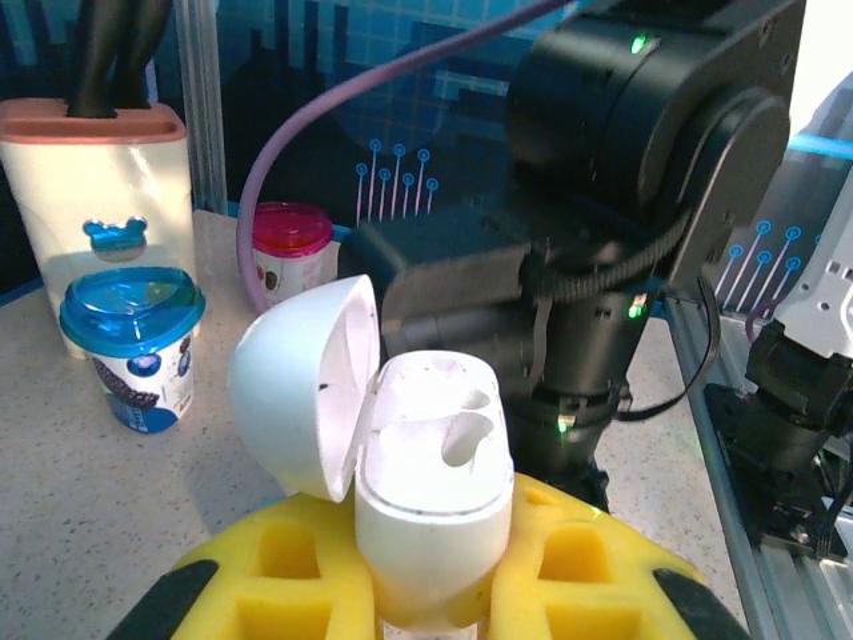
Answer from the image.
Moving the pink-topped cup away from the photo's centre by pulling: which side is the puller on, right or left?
left

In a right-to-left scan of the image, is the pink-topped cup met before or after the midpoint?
after

